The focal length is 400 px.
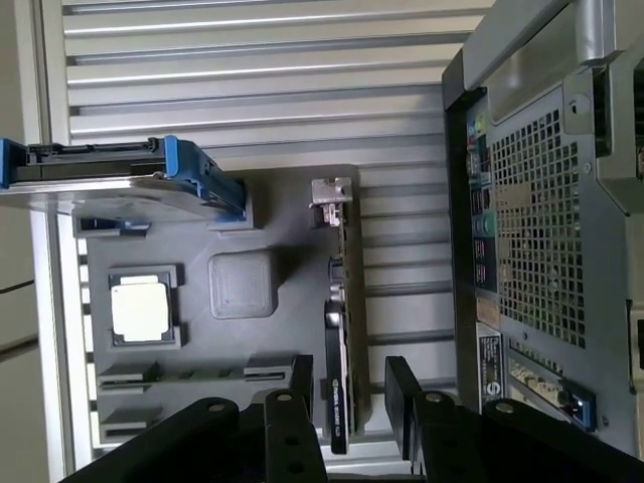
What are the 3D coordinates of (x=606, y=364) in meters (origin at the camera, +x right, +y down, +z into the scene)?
(0.117, 0.049, 0.162)

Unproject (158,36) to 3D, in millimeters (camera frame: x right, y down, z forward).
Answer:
(-132, -168, 316)

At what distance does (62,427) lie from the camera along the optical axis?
322mm

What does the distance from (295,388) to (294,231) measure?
197 millimetres

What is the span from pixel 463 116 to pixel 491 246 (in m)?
0.100

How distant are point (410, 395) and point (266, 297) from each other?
0.077 m

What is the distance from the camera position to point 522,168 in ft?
0.720

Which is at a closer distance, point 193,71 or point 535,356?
point 535,356

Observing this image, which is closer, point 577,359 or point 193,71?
point 577,359

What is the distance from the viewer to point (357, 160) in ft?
1.040

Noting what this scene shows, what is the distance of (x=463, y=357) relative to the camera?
0.992 ft

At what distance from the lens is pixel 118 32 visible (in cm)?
31.7

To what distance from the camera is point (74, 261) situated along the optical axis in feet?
1.039

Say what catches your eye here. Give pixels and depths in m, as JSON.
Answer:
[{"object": "grey moulded holder tray", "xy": [240, 293], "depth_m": 0.175}, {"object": "small square processor chip", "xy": [141, 309], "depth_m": 0.297}, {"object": "gpu", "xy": [337, 337], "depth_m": 0.239}, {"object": "bright silver metal end bracket", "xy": [329, 198], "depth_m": 0.193}]

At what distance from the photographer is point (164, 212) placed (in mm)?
250

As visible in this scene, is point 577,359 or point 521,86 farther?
point 521,86

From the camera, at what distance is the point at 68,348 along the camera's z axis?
1.046 feet

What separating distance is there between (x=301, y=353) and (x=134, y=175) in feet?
0.651
